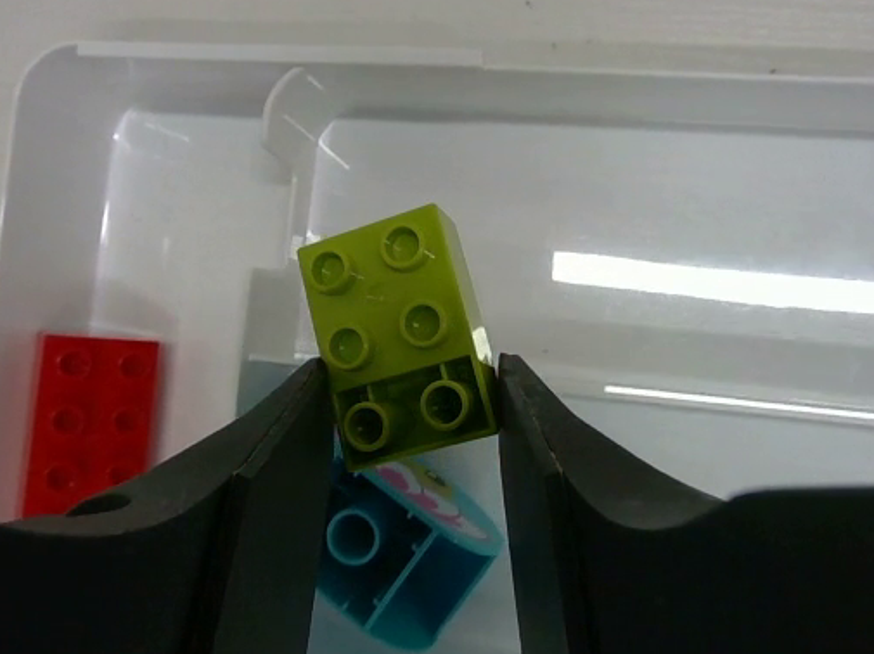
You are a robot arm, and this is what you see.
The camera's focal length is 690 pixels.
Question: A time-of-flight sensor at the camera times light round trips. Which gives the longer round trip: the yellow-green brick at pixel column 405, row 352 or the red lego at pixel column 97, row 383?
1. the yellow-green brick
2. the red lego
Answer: 2

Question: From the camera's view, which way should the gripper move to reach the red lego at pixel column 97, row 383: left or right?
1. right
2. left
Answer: 2

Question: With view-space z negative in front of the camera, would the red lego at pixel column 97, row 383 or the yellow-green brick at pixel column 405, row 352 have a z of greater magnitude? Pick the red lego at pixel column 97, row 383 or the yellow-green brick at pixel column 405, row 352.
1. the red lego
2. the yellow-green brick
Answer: 1

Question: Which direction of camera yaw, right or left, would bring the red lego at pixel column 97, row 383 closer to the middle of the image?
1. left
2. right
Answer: 1

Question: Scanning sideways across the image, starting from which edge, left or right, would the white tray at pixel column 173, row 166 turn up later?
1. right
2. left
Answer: 1

